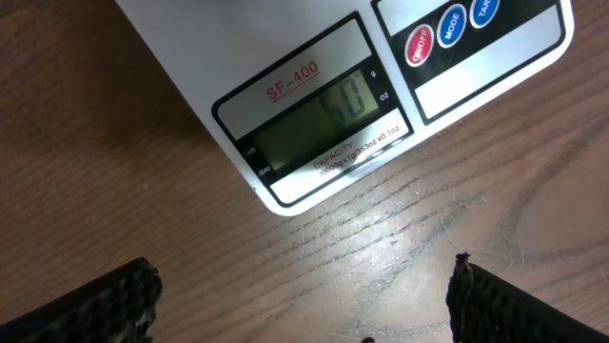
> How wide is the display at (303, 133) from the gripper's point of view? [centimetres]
2.0 centimetres
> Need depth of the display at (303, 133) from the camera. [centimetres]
13.1 centimetres
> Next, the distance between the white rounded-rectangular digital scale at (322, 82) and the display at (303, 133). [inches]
0.9 inches
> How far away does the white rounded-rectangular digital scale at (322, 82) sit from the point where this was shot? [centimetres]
12.4 centimetres
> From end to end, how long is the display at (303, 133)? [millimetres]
52 millimetres
